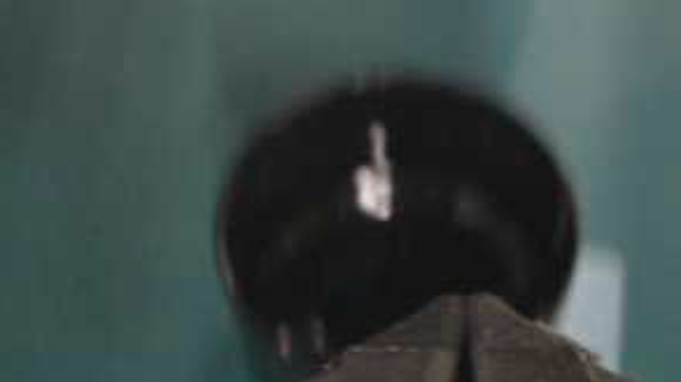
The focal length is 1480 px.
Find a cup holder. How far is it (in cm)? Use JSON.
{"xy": [397, 213], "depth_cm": 35.3}
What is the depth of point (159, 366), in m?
0.346
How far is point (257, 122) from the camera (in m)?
0.375
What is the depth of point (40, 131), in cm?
37.1
